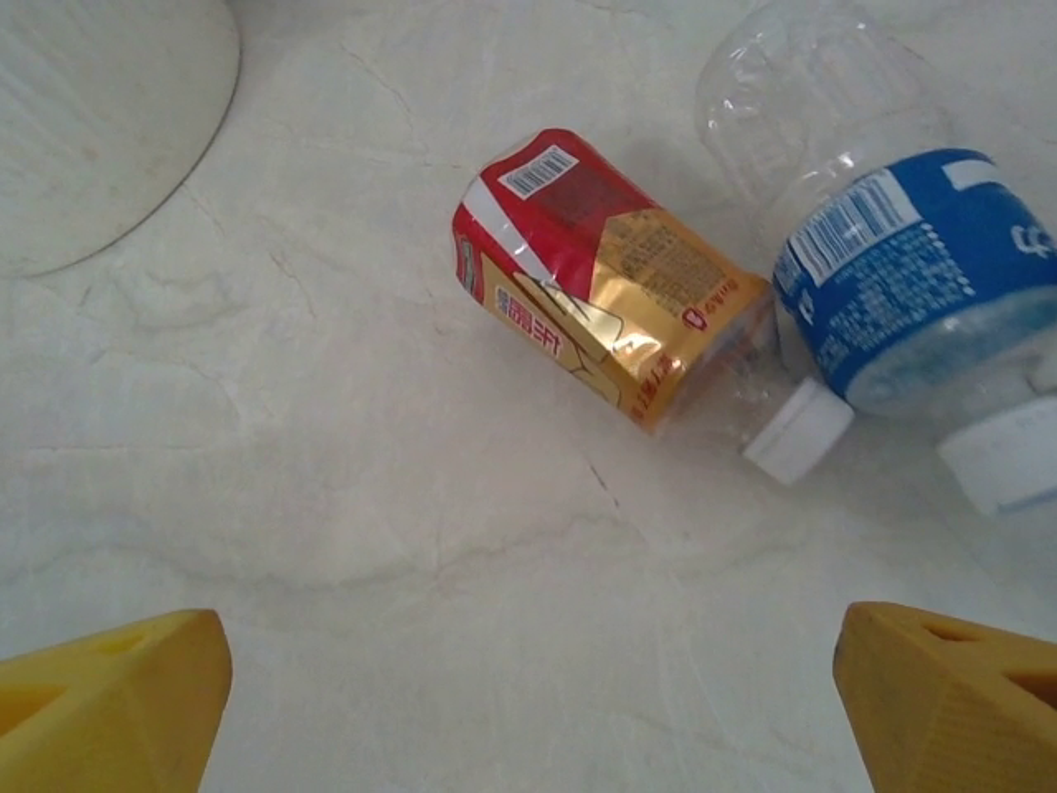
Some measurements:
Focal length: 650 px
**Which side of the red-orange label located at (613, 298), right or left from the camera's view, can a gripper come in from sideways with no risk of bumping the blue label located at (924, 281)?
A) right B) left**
B)

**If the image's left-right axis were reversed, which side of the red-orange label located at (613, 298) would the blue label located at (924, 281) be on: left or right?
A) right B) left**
B)

